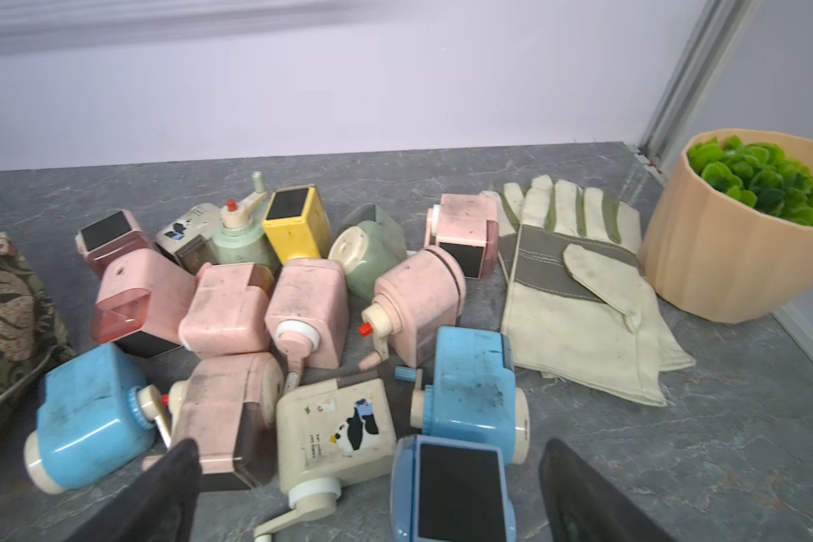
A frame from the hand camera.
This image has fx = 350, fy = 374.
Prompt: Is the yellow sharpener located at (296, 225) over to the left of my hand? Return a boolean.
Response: true

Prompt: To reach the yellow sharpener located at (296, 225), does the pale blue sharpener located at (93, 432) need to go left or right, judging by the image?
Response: right

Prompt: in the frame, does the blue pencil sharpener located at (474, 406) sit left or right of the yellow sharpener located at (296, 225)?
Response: right

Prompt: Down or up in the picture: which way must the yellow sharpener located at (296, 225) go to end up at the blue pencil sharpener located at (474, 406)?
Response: down

